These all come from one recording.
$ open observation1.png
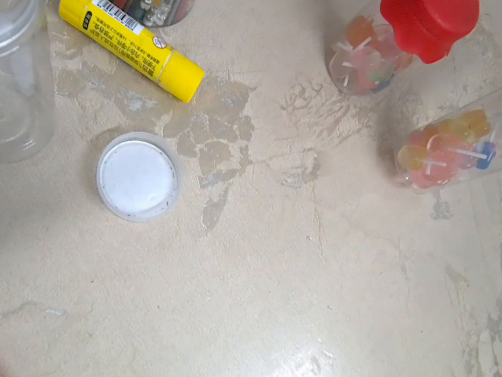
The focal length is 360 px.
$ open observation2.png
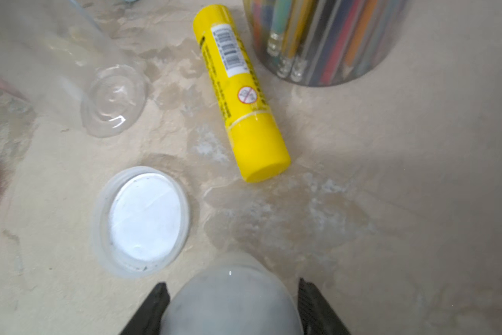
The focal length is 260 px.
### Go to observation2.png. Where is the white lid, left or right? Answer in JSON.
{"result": "left"}

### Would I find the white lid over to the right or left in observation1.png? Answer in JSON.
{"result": "left"}

